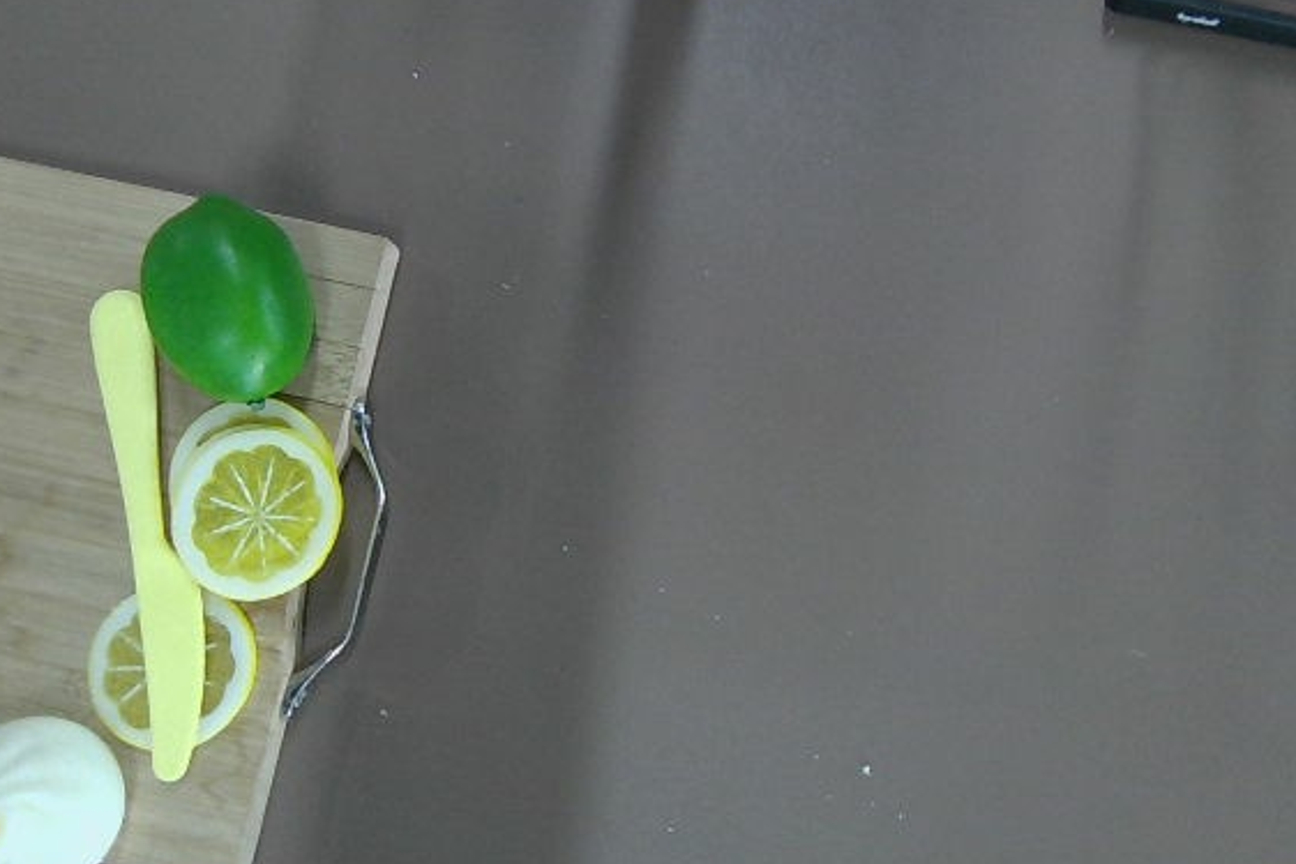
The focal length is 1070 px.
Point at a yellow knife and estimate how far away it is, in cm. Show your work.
Position in the image: (171, 614)
Opposite edges: (120, 290), (188, 764)
Apparent size = √((188 - 120)² + (764 - 290)²) = 479 px
Real size ≈ 16.9 cm
Distance = focal length × real size / apparent size = 1070 × 16.9 / 479 = 37.8 cm
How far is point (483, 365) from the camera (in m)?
0.40
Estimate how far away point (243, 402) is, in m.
0.36
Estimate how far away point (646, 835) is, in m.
0.38
